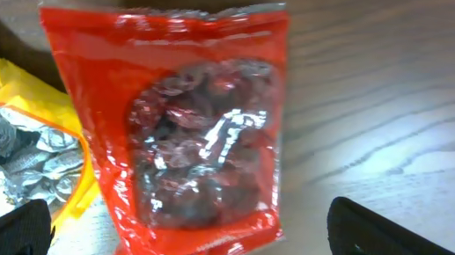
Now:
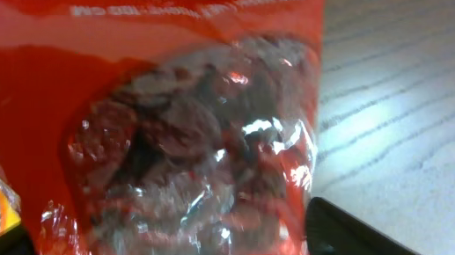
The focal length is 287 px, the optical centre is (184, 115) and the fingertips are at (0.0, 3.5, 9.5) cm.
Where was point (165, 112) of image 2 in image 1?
[180, 100]
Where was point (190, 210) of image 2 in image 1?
[192, 164]
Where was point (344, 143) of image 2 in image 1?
[328, 145]
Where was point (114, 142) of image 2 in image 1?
[150, 115]
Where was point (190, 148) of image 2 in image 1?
[194, 123]
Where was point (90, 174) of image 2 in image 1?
[136, 133]
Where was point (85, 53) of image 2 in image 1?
[139, 64]
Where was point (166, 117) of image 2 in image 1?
[180, 103]
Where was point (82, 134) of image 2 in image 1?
[134, 109]
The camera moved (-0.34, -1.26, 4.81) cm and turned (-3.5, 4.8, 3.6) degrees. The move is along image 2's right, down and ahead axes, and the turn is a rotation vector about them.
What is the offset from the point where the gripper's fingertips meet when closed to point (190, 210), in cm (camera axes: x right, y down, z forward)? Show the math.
Same point in image 1: (192, 164)
Lens distortion: small
Without the rotation = (192, 164) rotated by (3.5, -4.8, -3.6) degrees = (170, 146)
Disparity in y = 146 − 210 = -64 px
Pixels from centre = 146 − 115 = 31 px
Depth = (focal length × move down − pixels from centre × move ahead) / disparity = (287 × (-1.26) − 31 × 4.81) / (-64) = (-361.62 − 149.11) / (-64) = -510.73 / (-64) = 8.0 cm
Right of the camera = (x − centre x) × depth / focal length = (190 − 184) × 8.0 / 287 = 0.2 cm
Down from the camera = (y − centre y) × depth / focal length = (210 − 115) × 8.0 / 287 = 2.6 cm
From the fingertips = (right, down, depth) − fingertips = (0.2, 2.6, 8.0) − (0.0, 3.5, 9.5) = (0.2, -0.9, -1.5) cm
If I closed now, would that point be between the fingertips? maybe
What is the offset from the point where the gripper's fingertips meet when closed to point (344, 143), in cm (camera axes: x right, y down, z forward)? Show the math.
Same point in image 1: (328, 145)
Lens distortion: small
Without the rotation = (328, 145) rotated by (3.5, -4.8, -3.6) degrees = (300, 119)
Disparity in x = 300 − 344 = -44 px
Pixels from centre = 300 − 184 = 116 px
Depth = (focal length × move right − pixels from centre × move ahead) / disparity = (287 × (-0.34) − 116 × 4.81) / (-44) = (-97.58 − 557.96) / (-44) = -655.54 / (-44) = 14.9 cm
Right of the camera = (x − centre x) × depth / focal length = (344 − 184) × 14.9 / 287 = 8.3 cm
Down from the camera = (y − centre y) × depth / focal length = (143 − 115) × 14.9 / 287 = 1.5 cm
From the fingertips = (right, down, depth) − fingertips = (8.3, 1.5, 14.9) − (0.0, 3.5, 9.5) = (8.3, -2.0, 5.4) cm
If I closed now, would that point be between the fingertips? no
